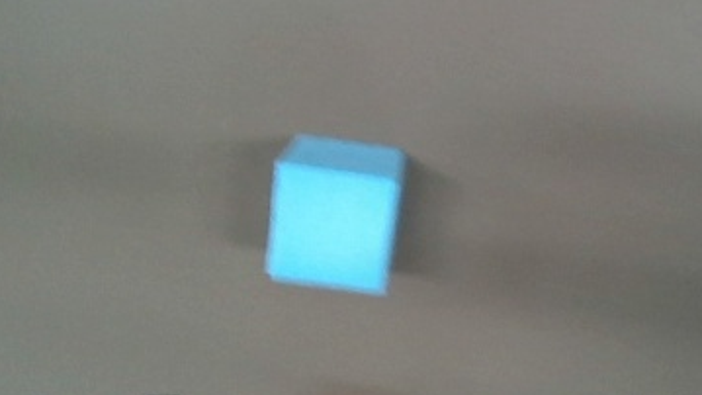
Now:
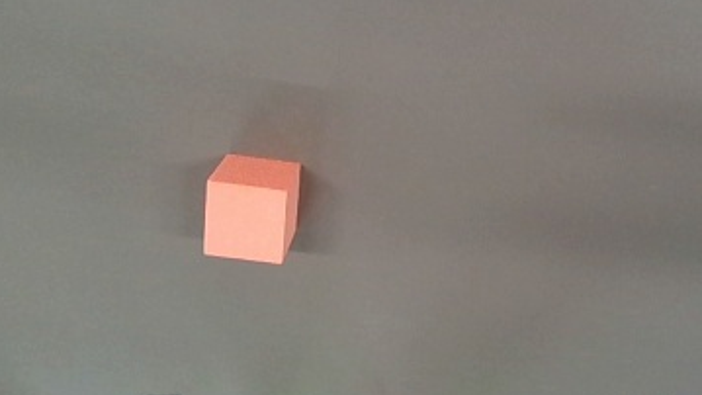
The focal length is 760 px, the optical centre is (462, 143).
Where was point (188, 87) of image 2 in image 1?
[226, 382]
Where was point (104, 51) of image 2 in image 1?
[123, 337]
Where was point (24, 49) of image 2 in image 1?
[22, 330]
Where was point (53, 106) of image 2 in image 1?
out of view
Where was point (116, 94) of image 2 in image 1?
[133, 387]
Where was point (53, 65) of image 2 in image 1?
[58, 350]
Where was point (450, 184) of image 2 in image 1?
out of view
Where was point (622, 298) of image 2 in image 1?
out of view
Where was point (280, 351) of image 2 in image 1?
out of view
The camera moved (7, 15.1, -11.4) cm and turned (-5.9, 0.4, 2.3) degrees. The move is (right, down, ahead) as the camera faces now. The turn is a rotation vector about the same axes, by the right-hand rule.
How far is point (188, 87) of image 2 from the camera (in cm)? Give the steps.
Match in image 1: (226, 382)
Lens distortion: small
Corrected for the turn = (226, 382) rotated by (5.9, -0.4, -2.3) degrees = (235, 308)
Shift in y = 308 - 87 = 221 px
Pixels from centre = 308 - 143 = 165 px
Depth = (focal length × move down - pixels from centre × move ahead) / shift = (760 × 15.1 - 165 × (-11.4)) / 221 = (11476 - (-1881)) / 221 = 13357 / 221 = 60.4 cm
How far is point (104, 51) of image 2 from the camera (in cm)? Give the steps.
Match in image 1: (123, 337)
Lens distortion: small
Corrected for the turn = (123, 337) rotated by (5.9, -0.4, -2.3) degrees = (130, 269)
Shift in y = 269 - 51 = 218 px
Pixels from centre = 269 - 143 = 126 px
Depth = (focal length × move down - pixels from centre × move ahead) / shift = (760 × 15.1 - 126 × (-11.4)) / 218 = (11476 - (-1436.4)) / 218 = 12912.4 / 218 = 59.2 cm
